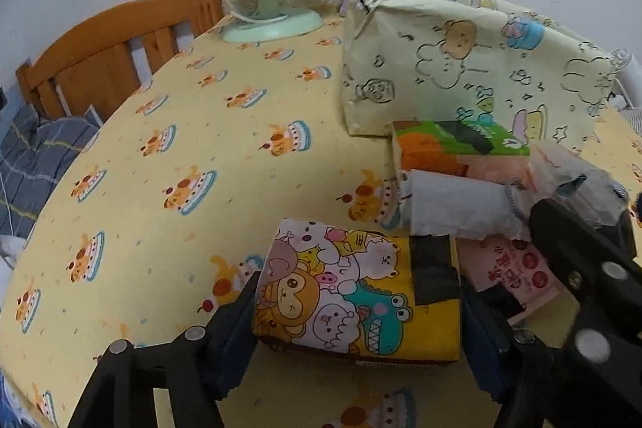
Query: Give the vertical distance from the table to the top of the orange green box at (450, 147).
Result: Roughly 1.6 in
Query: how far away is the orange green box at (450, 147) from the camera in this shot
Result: Roughly 5.3 in
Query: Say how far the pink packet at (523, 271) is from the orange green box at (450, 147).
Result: Roughly 2.8 in
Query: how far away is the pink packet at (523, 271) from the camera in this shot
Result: Roughly 4.6 in
